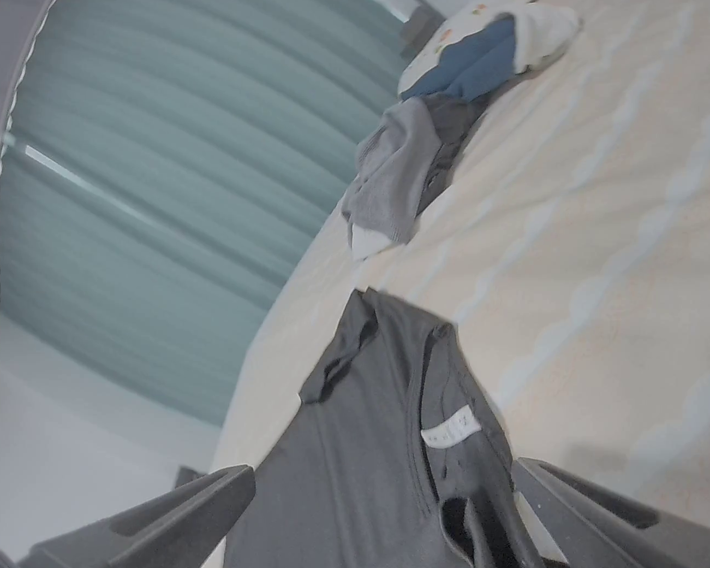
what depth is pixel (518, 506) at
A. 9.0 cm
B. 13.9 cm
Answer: A
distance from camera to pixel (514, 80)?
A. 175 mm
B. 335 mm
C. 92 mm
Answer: B
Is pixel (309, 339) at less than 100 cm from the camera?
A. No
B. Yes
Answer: B
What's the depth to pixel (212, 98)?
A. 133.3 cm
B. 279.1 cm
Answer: A
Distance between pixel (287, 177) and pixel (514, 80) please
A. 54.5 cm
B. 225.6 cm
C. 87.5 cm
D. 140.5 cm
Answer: D
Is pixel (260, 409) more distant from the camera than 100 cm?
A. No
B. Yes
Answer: A
